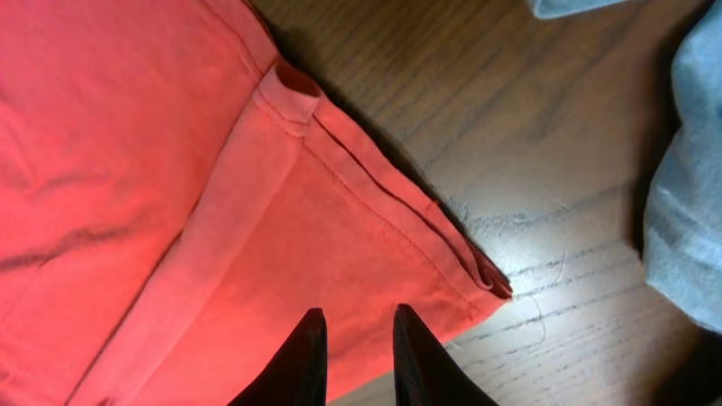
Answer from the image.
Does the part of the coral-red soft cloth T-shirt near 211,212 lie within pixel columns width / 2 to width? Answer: no
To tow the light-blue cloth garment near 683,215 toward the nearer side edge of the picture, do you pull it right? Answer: yes
